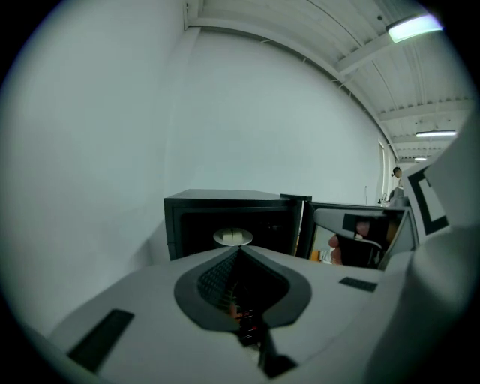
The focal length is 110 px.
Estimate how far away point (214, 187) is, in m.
0.726
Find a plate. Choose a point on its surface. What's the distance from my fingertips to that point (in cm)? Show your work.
Where the fingertips would meet: at (247, 243), depth ≈ 11.0 cm
Plate: at (218, 237), depth ≈ 38.7 cm
Ahead = object depth - fingertip depth = 38.7 - 11.0 = 27.7 cm
Right of the fingertips ≈ -8.4 cm
Down from the fingertips ≈ 11.2 cm
Distance = √(ahead² + right² + down²) = √(27.7² + (-8.4)² + 11.2²) = 31.0 cm
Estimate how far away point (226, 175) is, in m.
0.742
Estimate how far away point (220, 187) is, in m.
0.736
